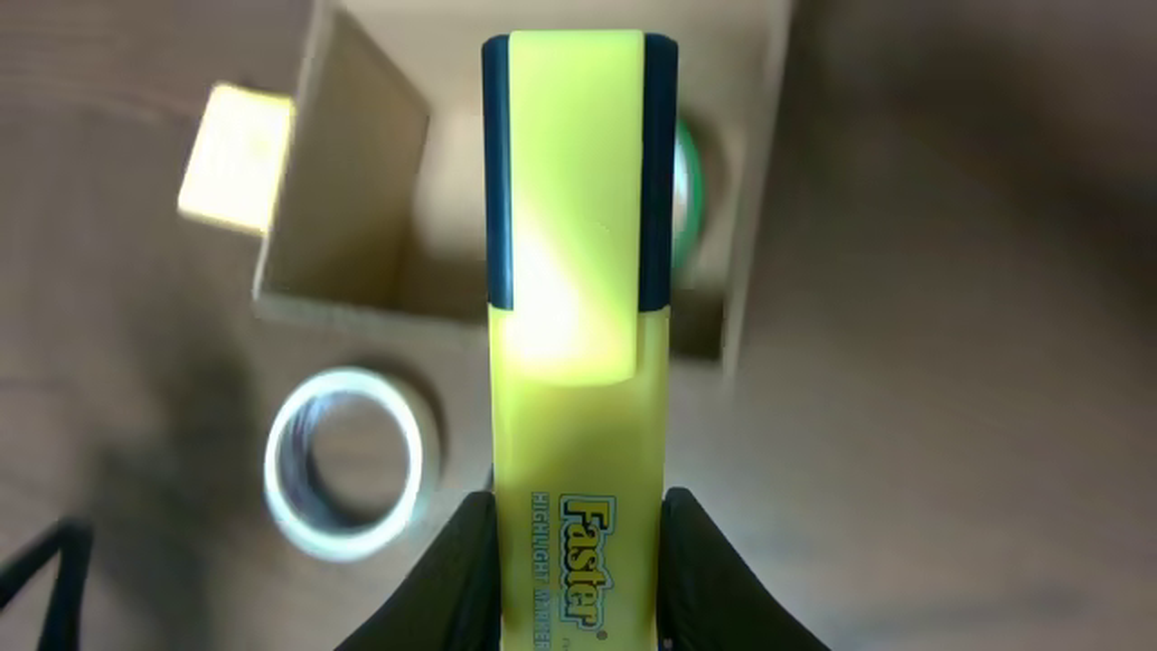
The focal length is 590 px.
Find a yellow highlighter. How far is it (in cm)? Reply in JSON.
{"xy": [577, 272], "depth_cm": 7.4}
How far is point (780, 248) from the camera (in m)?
0.292
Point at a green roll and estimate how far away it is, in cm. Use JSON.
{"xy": [689, 172], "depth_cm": 28.0}
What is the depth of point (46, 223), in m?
0.391
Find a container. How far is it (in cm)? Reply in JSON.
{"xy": [344, 199], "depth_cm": 27.8}
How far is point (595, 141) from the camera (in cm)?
7.1
